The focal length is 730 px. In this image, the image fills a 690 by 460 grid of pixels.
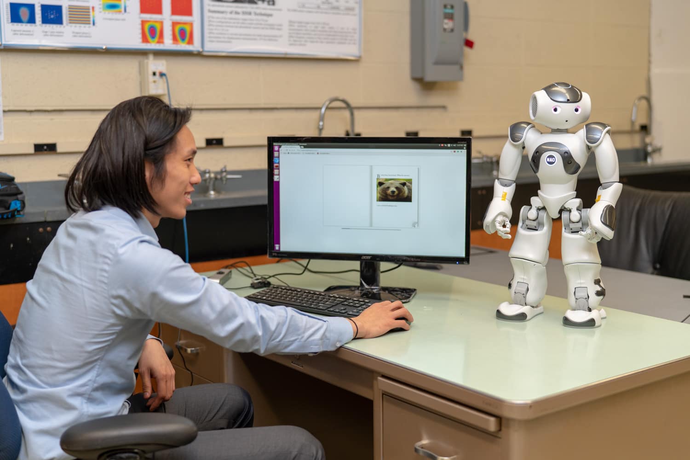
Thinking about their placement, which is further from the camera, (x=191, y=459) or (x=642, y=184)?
(x=642, y=184)

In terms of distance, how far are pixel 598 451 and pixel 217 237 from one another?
1842 millimetres

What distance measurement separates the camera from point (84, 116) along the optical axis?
2.77 m

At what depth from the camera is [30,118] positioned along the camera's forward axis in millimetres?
2654

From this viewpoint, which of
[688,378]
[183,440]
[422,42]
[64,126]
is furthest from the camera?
[422,42]

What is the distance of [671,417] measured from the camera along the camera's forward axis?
4.56 ft

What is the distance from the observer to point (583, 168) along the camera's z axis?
64.5 inches

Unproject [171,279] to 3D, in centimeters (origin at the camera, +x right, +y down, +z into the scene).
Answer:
(-30, 8, 125)

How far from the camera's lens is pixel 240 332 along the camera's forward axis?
134 cm

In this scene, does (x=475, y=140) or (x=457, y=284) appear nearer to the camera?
(x=457, y=284)

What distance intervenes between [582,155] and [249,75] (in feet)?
6.21

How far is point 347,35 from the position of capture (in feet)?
11.1

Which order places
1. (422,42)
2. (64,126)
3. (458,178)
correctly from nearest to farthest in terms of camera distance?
(458,178)
(64,126)
(422,42)

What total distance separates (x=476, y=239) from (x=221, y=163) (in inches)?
52.7

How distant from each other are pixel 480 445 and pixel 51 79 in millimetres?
2169

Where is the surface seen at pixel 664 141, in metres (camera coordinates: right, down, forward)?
(2.04, -0.57, 4.66)

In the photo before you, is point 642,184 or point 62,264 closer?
point 62,264

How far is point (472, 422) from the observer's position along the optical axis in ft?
3.93

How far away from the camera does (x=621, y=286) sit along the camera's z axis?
2.09m

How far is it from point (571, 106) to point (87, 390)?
1130 millimetres

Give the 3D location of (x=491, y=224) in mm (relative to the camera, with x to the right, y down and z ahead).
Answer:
(337, -13, 1670)

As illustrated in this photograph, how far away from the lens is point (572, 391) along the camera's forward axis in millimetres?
1180

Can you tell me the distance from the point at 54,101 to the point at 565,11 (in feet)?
9.63
